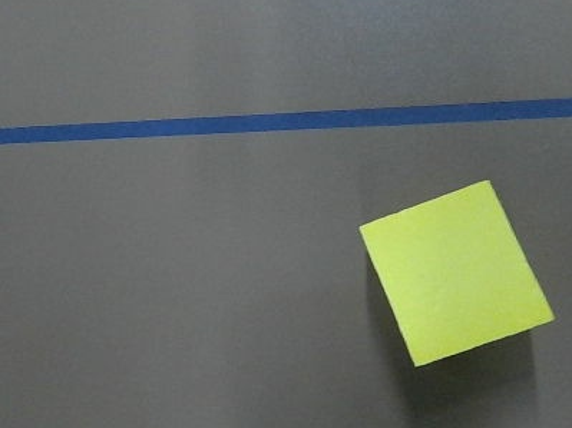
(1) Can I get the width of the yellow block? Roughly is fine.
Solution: roughly 6 cm
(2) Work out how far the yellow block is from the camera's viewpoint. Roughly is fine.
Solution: roughly 28 cm
